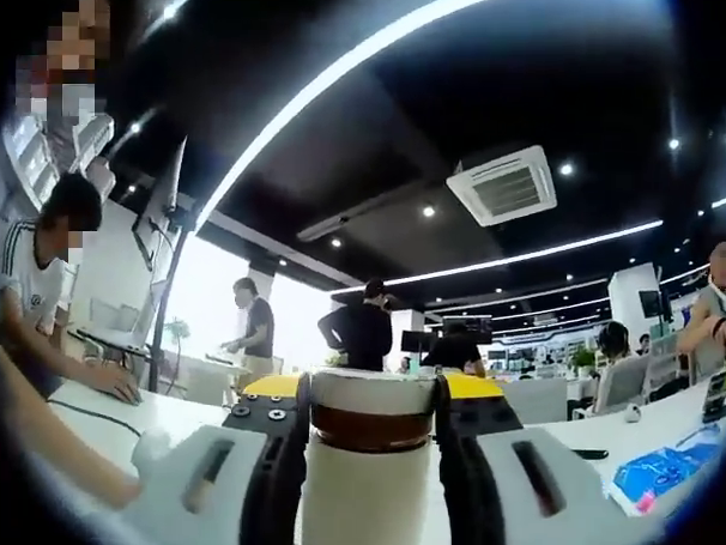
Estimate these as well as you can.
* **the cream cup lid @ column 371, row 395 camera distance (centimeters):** 9
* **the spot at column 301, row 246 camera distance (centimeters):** 450
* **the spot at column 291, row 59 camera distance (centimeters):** 145
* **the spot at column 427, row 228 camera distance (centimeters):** 355
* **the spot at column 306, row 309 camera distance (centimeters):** 557
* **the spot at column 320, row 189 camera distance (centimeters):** 306
